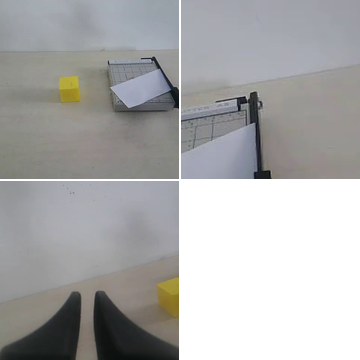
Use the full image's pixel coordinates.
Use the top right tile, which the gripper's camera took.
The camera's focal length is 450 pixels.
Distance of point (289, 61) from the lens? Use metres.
Approx. 0.685 metres
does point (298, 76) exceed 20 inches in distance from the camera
Yes
